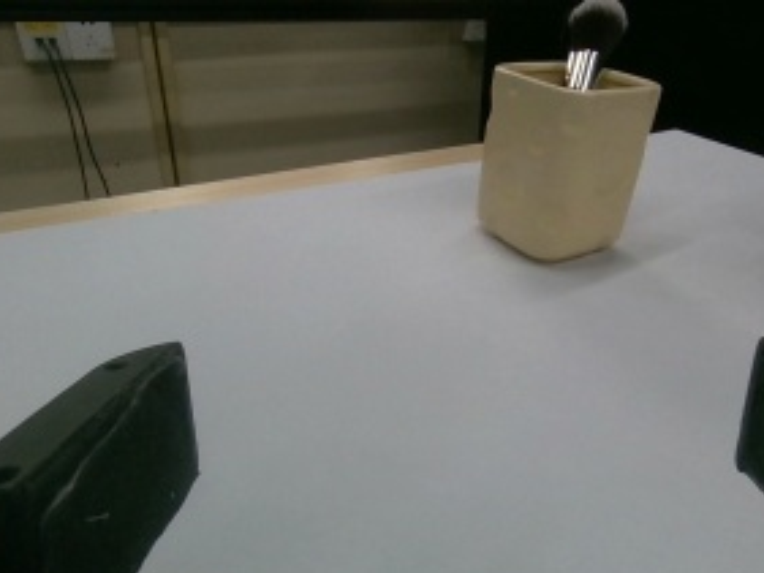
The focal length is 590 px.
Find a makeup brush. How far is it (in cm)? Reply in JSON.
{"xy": [602, 28], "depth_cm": 37.4}
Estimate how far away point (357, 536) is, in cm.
20.3
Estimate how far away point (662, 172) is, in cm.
56.5
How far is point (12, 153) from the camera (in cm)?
124.5
